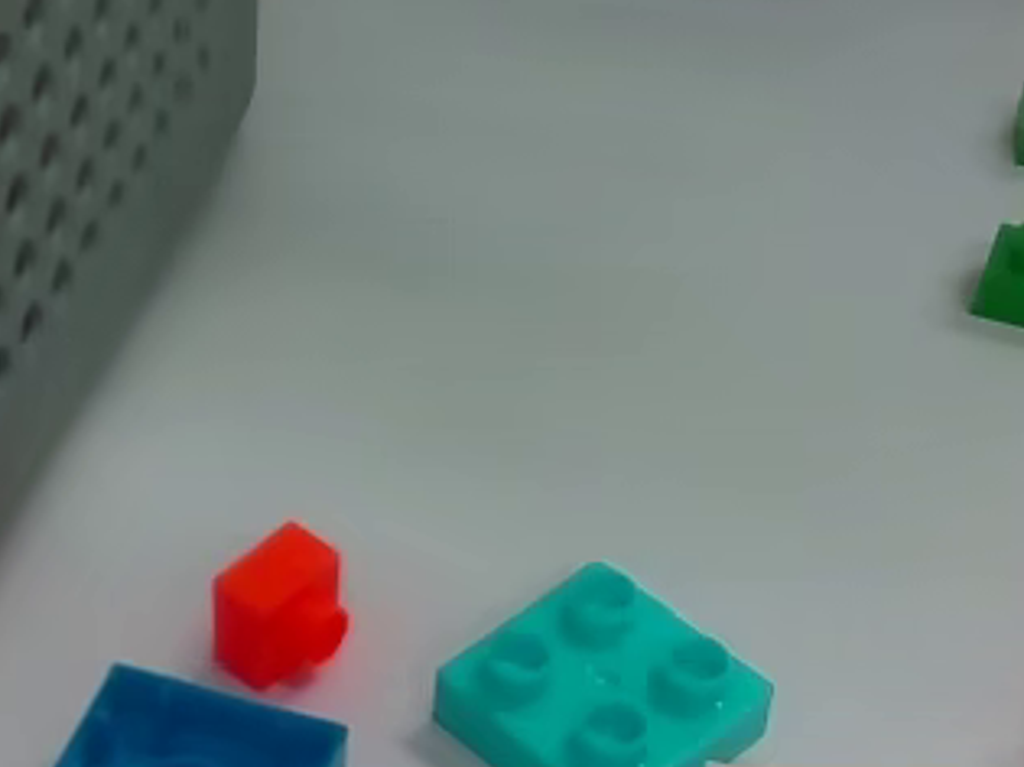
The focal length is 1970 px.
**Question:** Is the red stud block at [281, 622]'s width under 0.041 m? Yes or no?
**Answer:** Yes

